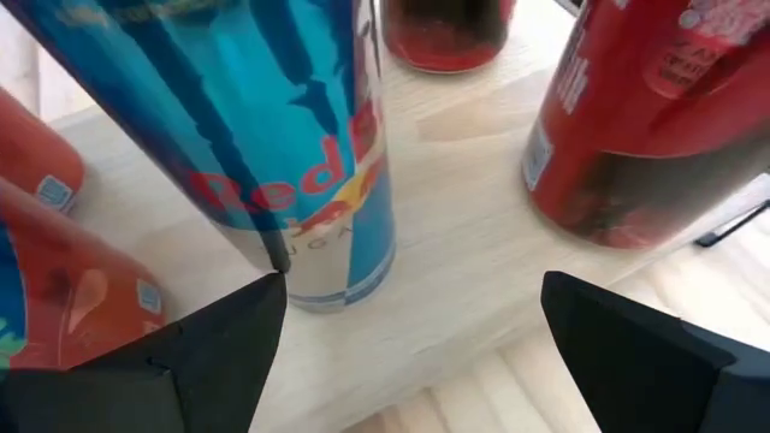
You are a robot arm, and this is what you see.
(1) Of the red can @ (651,136) and the orange can @ (41,162), how many sit further left in the photo than the orange can @ (41,162): one or none?
A) one B) none
Solution: B) none
(2) Suppose the left side of the image were blacked out. Would the red can @ (651,136) be hidden?
A) no B) yes
Solution: A) no
(3) Considering only the red can @ (651,136) and the orange can @ (41,162), is the red can @ (651,136) in the foreground or the background?
A) the background B) the foreground
Solution: B) the foreground
